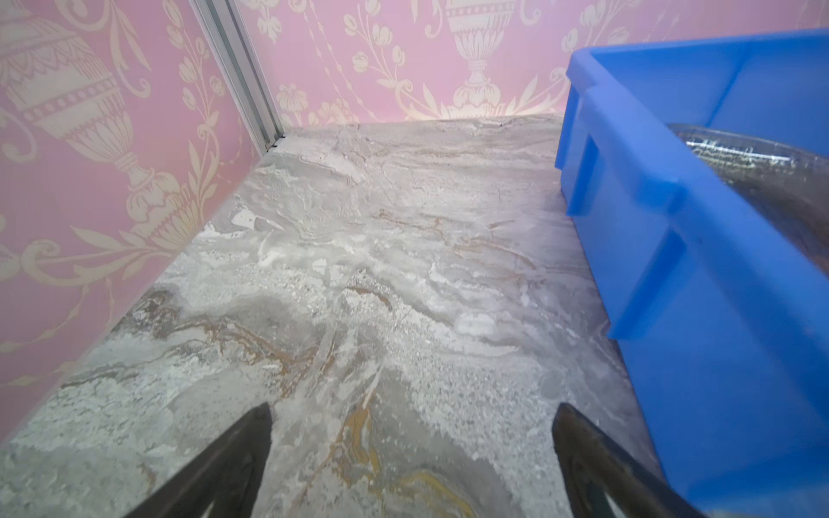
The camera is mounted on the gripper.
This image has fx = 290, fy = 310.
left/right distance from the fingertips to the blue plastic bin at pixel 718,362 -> Right 95 millimeters
